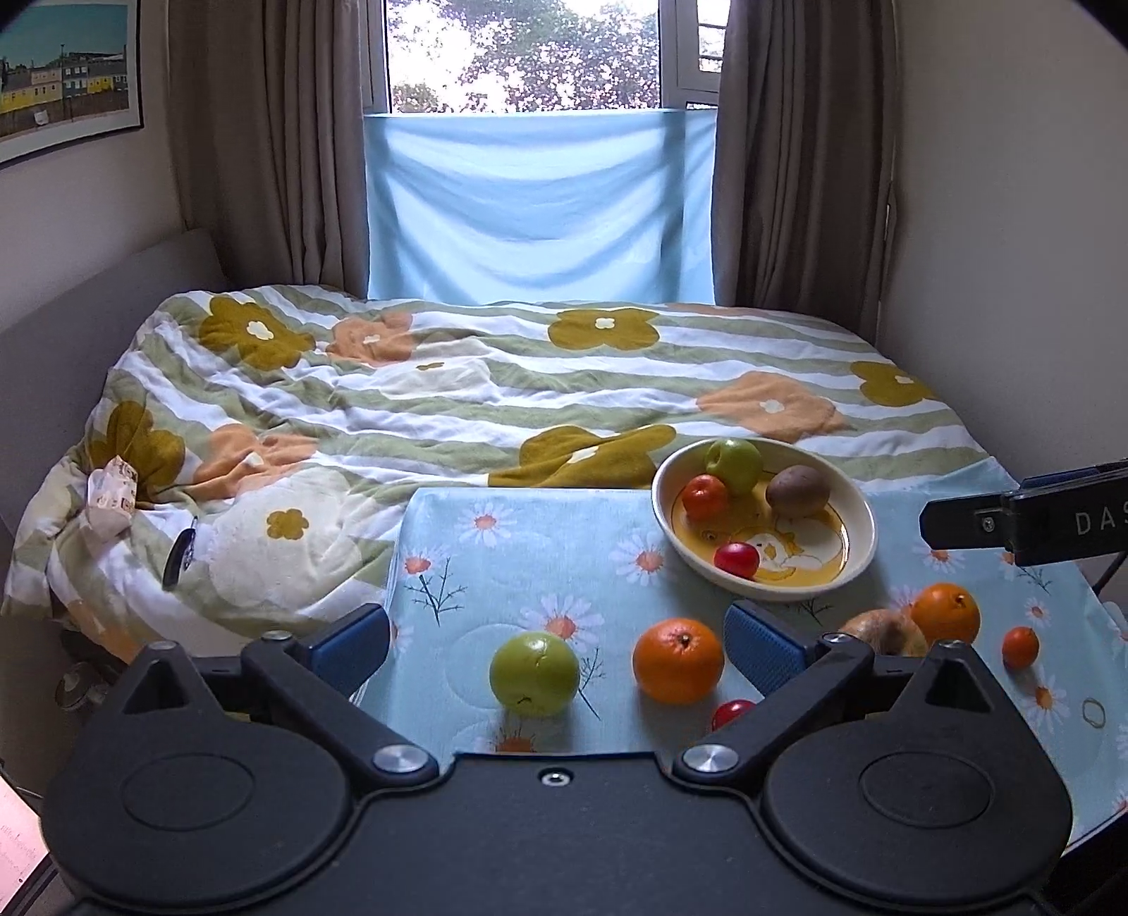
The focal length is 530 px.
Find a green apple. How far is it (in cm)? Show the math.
Pixel: (534, 669)
Edge pixels: (489, 673), (579, 673)
Apparent size = 579 - 489 = 90 px
Physical size: about 5.3 cm
Depth = focal length * physical size / apparent size = 530 * 5.3 / 90 = 31.2 cm
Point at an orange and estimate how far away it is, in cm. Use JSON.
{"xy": [679, 657], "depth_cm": 29.5}
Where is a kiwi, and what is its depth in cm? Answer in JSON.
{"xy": [797, 491], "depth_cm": 41.8}
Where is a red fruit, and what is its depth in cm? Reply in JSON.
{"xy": [738, 558], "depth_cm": 37.1}
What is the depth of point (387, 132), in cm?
129.4
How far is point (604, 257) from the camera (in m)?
1.56
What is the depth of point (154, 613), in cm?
60.3
